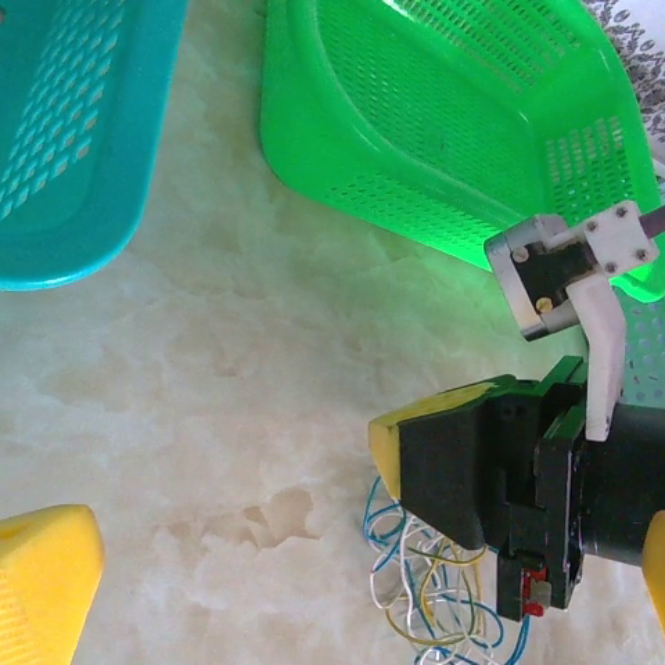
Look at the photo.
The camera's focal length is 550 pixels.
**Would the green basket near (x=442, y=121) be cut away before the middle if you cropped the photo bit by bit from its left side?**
No

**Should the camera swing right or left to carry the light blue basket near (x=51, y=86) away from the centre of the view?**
Right

